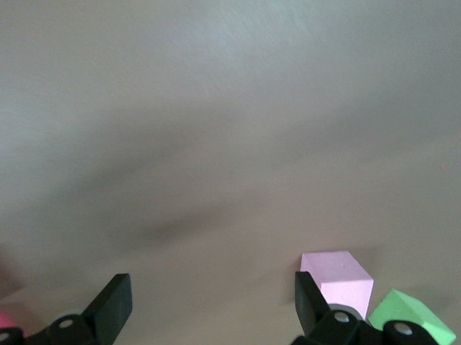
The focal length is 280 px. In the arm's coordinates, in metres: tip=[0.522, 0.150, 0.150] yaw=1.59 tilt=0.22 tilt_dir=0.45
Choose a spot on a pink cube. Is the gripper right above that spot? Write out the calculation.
Pink cube: pixel (344, 284)
Where the gripper would land: (207, 184)
Gap right in the picture ≈ 0.146 m
Gap up in the picture ≈ -0.106 m
Picture right, in the arm's axes = (cos(yaw), sin(yaw)) = (cos(1.59), sin(1.59)) = (-0.019, 1.000)
Picture up, in the arm's axes = (-sin(yaw), cos(yaw)) = (-1.000, -0.019)
Move = gap right * picture right + gap up * picture up = 0.146 * (-0.019, 1.000) + (-0.106) * (-1.000, -0.019) = (0.103, 0.148) m
Goal = tip + move = (0.522, 0.150) + (0.103, 0.148) = (0.625, 0.298) m
Distance to move = sqrt(0.103^2 + 0.148^2) = 0.180 m
Lined up (within 0.02 m)? 0.180 >= 0.02, so no
